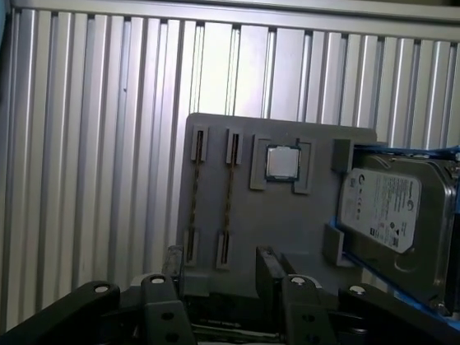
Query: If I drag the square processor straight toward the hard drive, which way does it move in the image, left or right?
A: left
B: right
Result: B
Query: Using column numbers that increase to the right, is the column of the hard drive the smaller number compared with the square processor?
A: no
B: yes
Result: A
